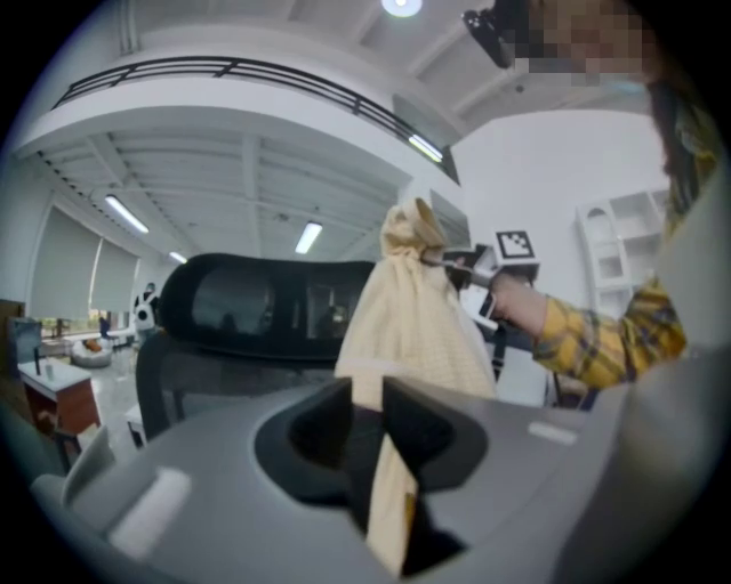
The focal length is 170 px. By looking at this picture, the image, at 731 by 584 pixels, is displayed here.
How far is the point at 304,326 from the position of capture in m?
0.23

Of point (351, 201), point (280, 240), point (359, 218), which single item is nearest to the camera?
point (351, 201)

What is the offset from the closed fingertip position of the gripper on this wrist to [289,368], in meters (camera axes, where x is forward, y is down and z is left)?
(0.112, 0.057, 0.119)

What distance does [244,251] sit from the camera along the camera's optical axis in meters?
3.69

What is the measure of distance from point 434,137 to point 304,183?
2.73 m

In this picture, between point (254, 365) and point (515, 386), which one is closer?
point (254, 365)

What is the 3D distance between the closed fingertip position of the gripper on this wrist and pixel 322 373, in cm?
15.5

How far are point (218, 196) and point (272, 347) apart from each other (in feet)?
9.11

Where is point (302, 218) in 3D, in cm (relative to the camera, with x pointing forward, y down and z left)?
(255.1, -119.0, 104.4)

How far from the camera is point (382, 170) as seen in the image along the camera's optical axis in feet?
4.41

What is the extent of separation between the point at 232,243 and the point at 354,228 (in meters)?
2.89

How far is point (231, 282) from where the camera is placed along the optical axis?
21.9 centimetres

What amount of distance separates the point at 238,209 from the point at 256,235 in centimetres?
63.7

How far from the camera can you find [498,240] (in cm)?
21.3

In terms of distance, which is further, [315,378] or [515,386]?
[515,386]

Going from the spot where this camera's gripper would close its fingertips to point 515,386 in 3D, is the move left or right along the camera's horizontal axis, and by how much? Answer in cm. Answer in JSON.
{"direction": "right", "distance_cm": 41.4}

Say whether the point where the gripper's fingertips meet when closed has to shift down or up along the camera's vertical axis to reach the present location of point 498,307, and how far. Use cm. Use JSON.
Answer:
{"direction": "up", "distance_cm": 3.1}

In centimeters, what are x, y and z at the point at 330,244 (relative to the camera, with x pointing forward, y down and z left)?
(350.6, -100.1, 76.5)

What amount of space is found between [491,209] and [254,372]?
8.112 feet

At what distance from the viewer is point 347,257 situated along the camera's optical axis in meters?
3.64

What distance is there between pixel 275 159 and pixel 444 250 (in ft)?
6.71

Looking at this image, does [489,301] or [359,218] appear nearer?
[489,301]

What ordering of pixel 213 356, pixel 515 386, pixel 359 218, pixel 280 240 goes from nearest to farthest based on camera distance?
pixel 213 356, pixel 515 386, pixel 359 218, pixel 280 240

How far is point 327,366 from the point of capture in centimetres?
23.5

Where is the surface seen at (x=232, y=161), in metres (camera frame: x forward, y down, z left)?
(1.301, -1.416, 1.452)

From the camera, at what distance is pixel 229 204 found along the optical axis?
6.598ft

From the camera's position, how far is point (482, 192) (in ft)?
5.78
